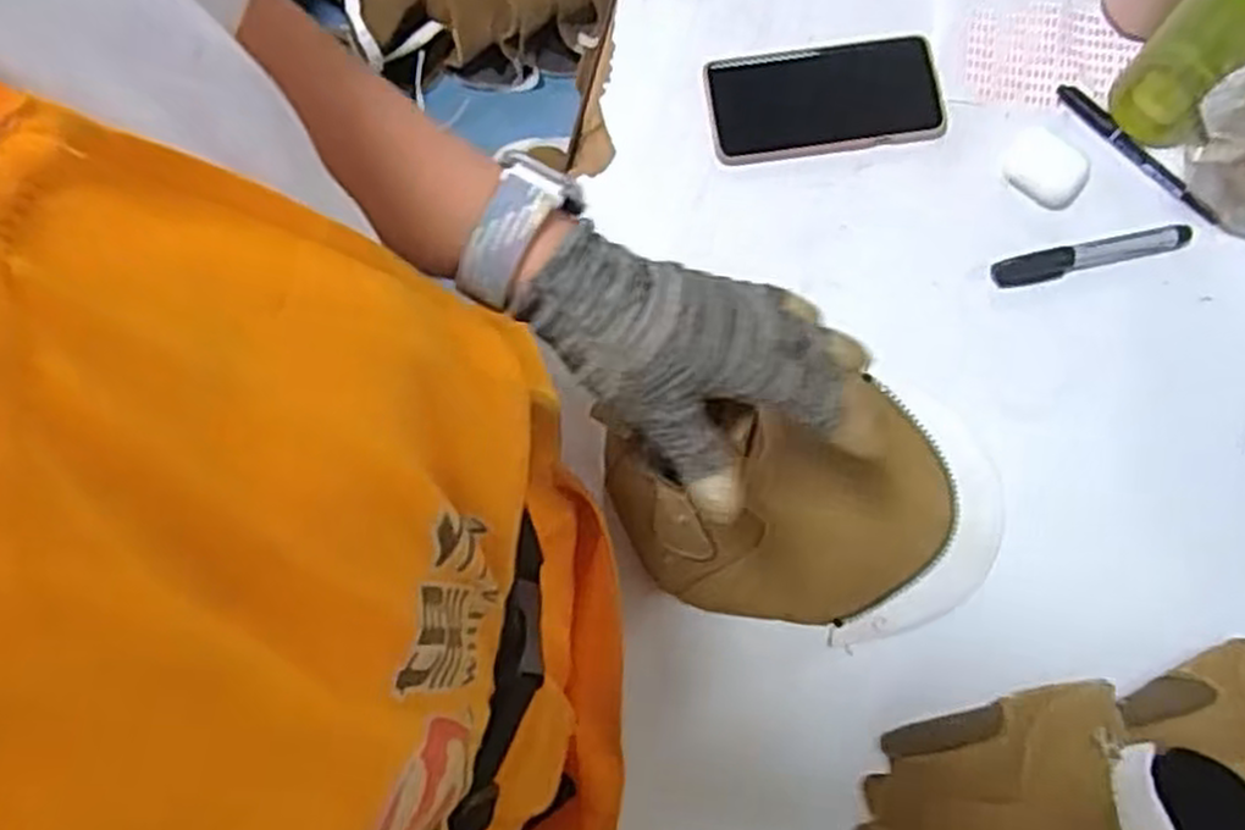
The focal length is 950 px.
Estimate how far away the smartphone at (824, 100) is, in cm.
67.0
